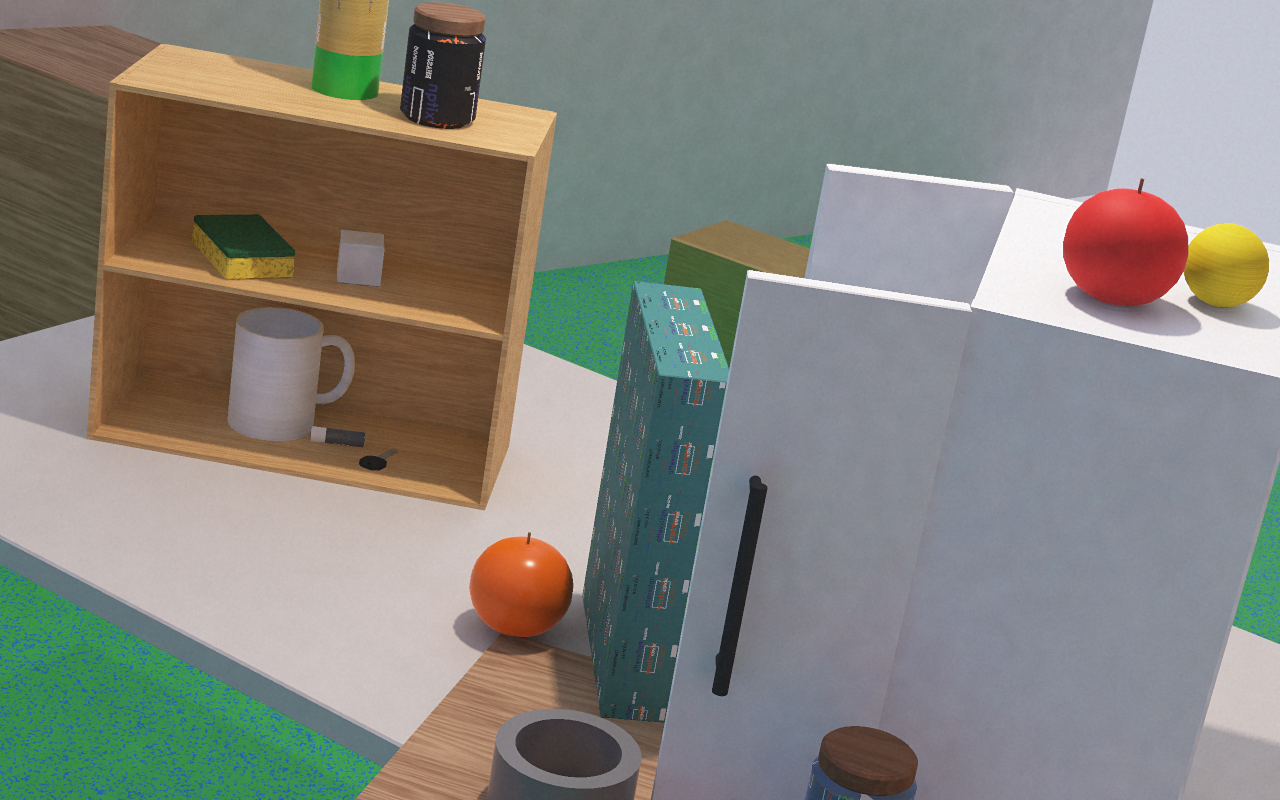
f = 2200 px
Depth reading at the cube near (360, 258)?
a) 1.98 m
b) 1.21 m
a
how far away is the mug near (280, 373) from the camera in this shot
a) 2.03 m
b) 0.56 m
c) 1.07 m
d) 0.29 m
a
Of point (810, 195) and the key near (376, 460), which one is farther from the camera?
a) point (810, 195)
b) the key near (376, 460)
a
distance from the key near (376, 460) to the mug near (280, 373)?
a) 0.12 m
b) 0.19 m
a
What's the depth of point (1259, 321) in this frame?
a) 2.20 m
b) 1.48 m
b
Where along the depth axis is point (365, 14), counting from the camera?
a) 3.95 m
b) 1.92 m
b
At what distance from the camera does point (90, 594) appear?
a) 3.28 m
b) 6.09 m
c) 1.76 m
c
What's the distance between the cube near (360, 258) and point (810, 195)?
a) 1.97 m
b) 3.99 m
b
